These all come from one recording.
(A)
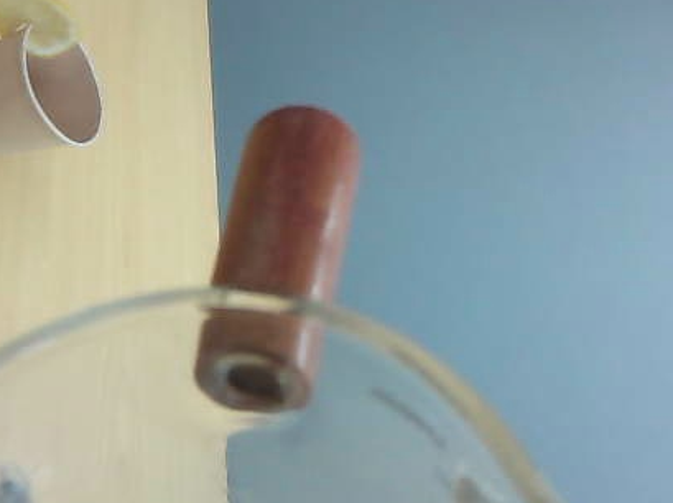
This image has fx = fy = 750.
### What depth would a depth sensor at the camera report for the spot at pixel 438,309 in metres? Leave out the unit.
1.77

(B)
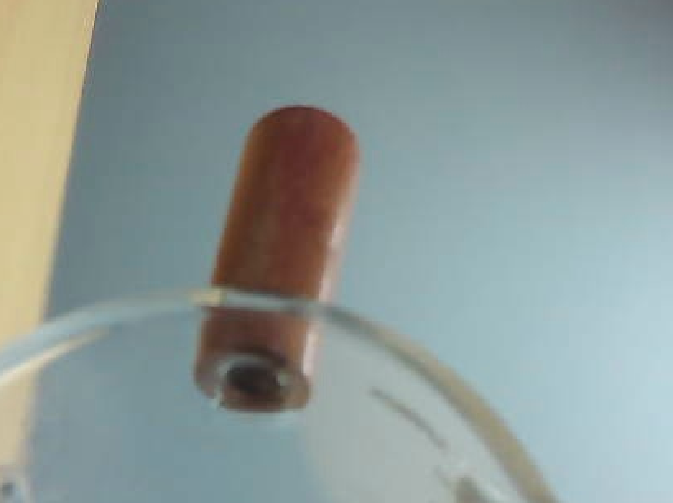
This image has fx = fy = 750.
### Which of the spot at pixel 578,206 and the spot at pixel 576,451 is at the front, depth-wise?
spot at pixel 576,451

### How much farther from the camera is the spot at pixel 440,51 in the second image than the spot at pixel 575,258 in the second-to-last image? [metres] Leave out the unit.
0.47

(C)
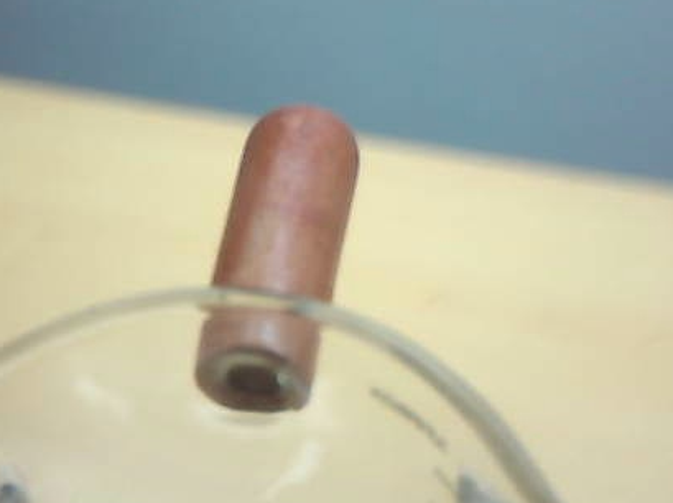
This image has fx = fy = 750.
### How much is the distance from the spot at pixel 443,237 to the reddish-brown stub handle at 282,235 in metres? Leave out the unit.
0.45

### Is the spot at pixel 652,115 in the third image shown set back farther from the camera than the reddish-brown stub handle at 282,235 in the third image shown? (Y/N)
Y

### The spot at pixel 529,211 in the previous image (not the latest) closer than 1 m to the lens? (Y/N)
N

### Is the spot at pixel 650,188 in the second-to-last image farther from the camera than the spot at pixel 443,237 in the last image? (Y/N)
Y

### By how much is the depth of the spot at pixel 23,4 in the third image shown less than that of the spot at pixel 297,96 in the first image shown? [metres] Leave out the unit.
1.57

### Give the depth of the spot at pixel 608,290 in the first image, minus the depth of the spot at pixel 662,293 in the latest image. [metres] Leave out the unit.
1.15

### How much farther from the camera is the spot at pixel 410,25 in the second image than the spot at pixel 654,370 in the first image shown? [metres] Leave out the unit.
0.66

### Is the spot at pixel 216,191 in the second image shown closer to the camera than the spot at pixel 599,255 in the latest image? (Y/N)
N

